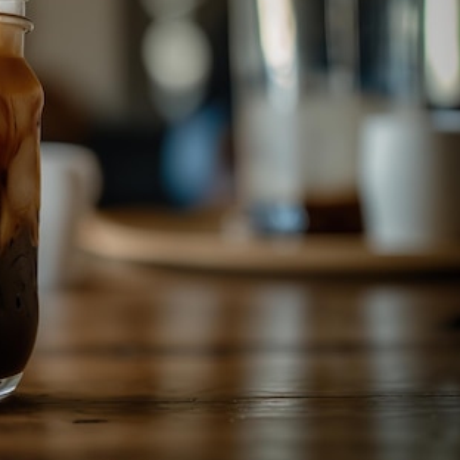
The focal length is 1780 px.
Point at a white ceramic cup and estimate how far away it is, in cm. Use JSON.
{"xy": [65, 210], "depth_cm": 94.0}
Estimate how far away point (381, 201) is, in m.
1.03
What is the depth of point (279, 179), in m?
1.14
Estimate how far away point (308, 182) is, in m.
1.13
